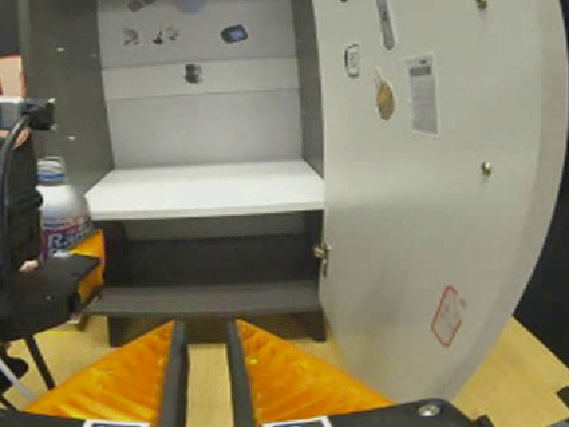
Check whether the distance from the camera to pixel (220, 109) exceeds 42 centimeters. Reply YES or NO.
YES

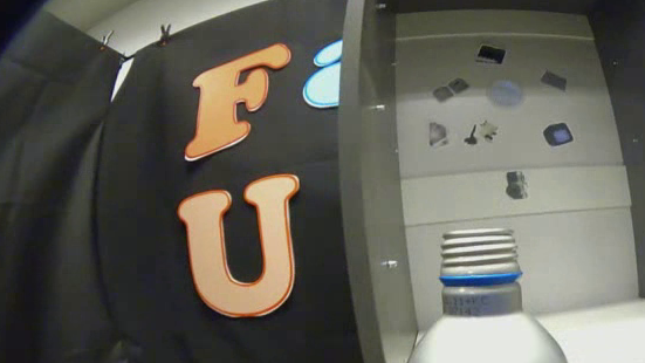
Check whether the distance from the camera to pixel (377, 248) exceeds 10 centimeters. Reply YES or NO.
YES

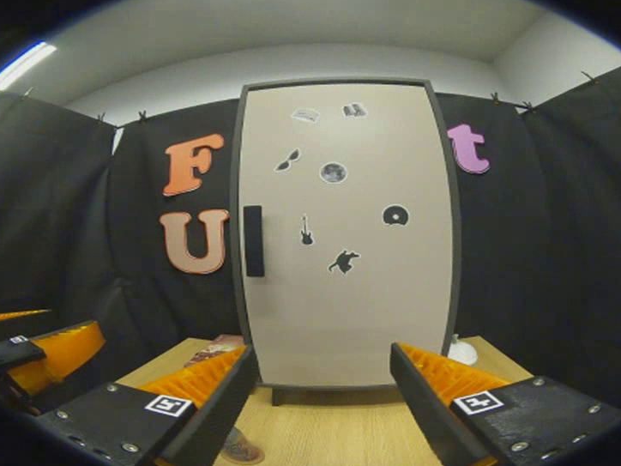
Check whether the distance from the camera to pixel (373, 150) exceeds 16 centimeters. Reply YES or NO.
YES

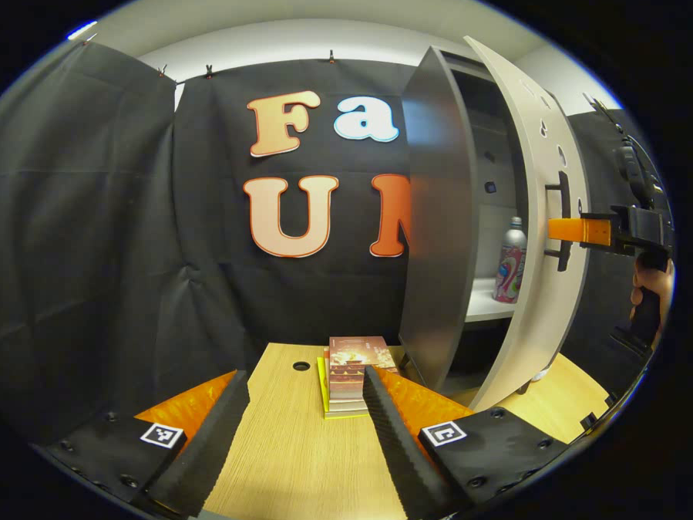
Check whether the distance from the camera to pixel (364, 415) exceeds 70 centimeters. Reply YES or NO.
NO

